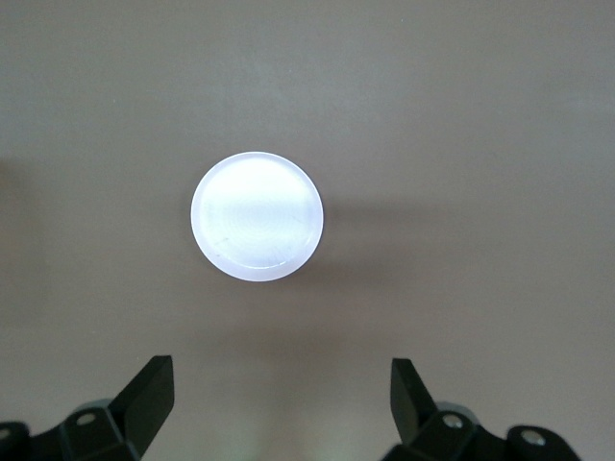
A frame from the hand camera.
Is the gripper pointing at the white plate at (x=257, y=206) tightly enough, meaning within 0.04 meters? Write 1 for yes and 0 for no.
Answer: 0
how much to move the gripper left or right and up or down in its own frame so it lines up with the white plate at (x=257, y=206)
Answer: 0.060 meters left; 0.054 meters up
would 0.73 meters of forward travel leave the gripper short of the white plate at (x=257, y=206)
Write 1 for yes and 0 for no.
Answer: 0
